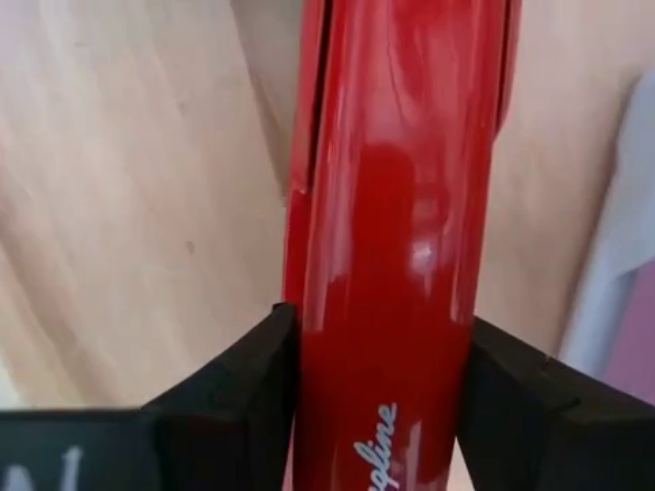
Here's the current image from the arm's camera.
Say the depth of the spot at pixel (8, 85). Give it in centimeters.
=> 11.5 cm.
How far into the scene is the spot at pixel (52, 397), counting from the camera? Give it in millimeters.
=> 135 mm.
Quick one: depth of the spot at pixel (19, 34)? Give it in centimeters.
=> 11.3 cm.
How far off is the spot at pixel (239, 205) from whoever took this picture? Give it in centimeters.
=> 12.9 cm.
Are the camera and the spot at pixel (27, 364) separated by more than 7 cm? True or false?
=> True.
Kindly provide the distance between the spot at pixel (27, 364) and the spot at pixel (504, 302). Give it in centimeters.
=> 15.0 cm.
